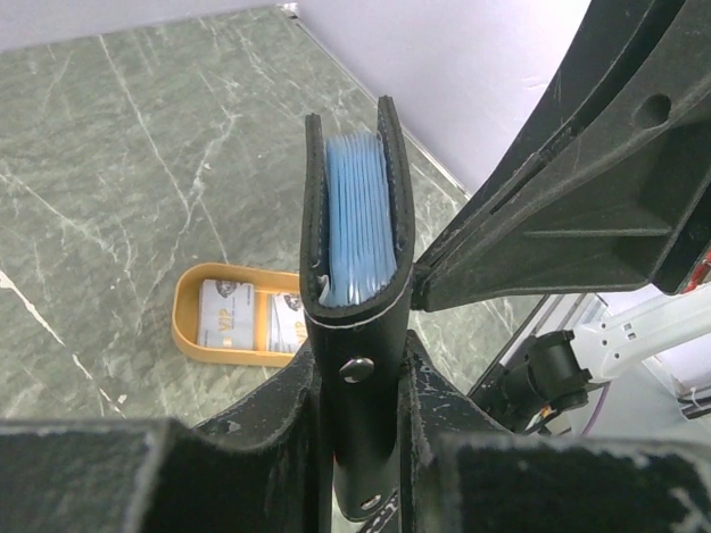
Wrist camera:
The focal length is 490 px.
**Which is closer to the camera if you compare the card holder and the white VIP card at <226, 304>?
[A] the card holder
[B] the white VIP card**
[A] the card holder

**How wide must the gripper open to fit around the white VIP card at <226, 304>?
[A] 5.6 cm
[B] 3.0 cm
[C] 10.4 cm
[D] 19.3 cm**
[A] 5.6 cm

